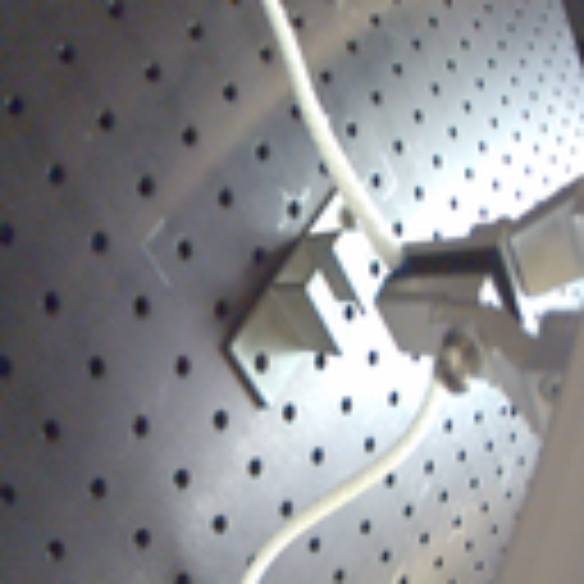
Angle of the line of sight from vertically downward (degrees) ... 36
